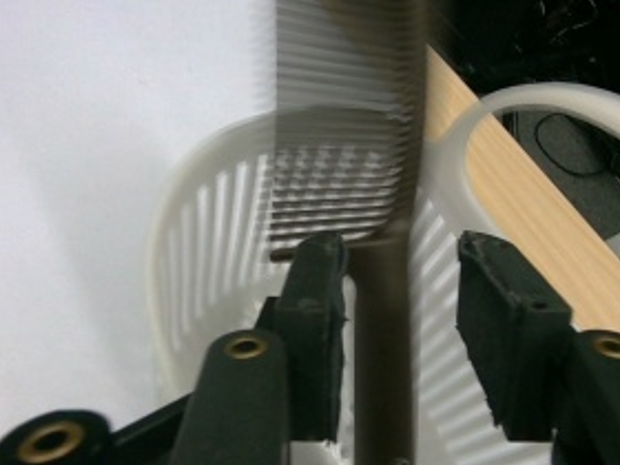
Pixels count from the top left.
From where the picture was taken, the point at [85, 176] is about 22.1 cm away.
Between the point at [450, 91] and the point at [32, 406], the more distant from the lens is the point at [450, 91].
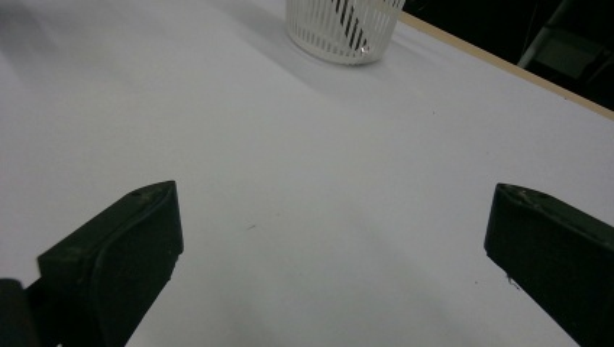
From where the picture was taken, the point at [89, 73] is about 27.9 cm away.
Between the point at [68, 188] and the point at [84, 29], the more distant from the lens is the point at [84, 29].
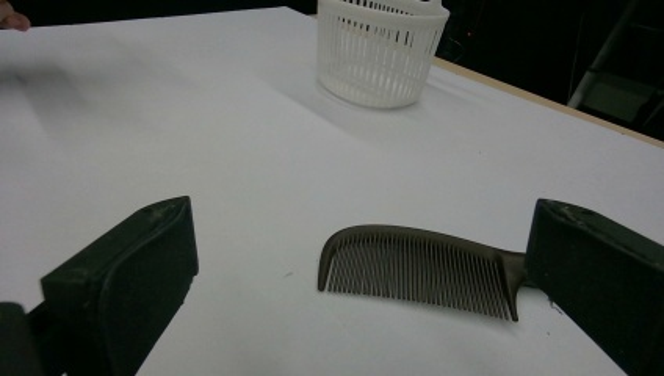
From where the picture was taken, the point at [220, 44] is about 47.9 cm away.
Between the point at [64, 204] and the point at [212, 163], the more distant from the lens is the point at [212, 163].
